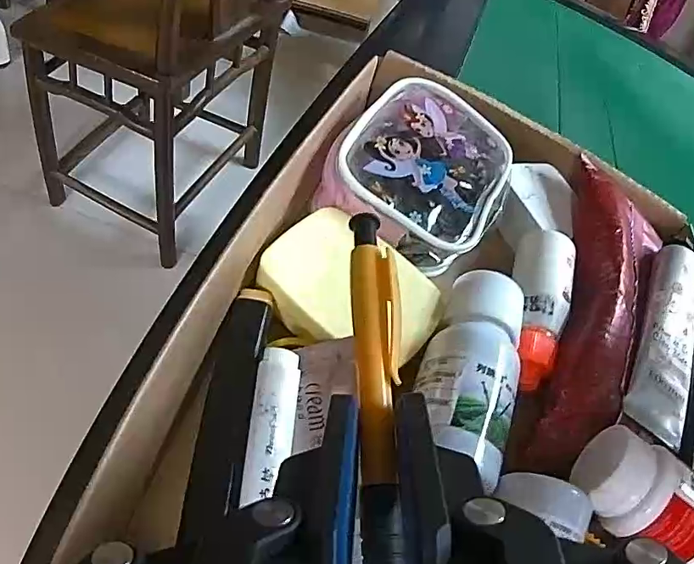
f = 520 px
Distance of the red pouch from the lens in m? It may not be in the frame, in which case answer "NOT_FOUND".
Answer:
0.191m.
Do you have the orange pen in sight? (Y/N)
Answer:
Y
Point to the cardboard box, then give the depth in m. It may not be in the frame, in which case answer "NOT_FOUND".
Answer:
(177, 382), 0.146m
